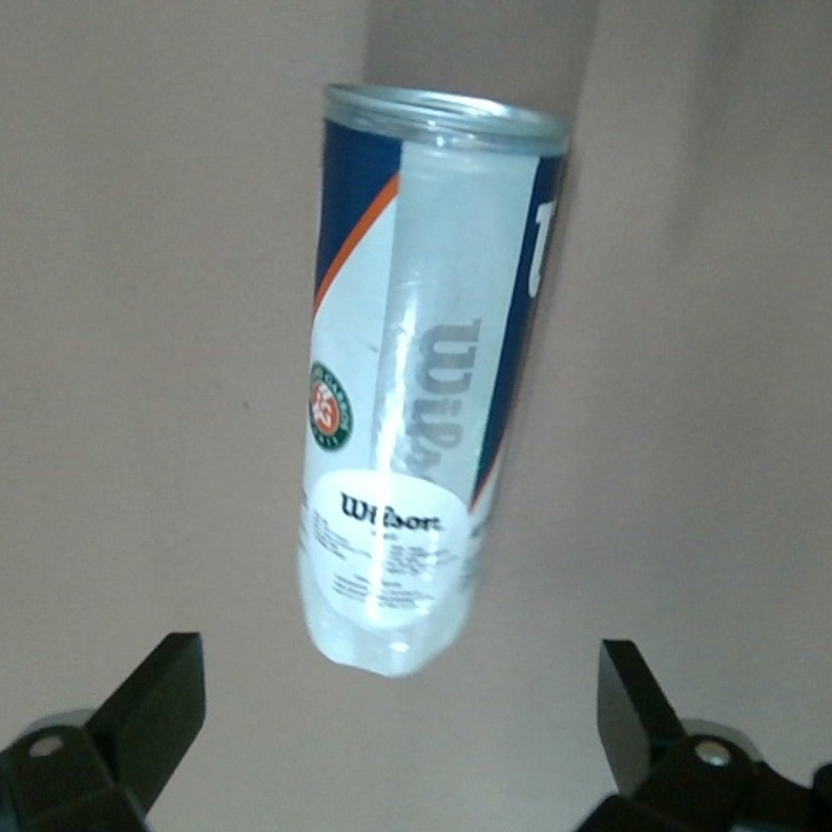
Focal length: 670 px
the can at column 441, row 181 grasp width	0.068 m
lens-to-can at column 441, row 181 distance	0.175 m
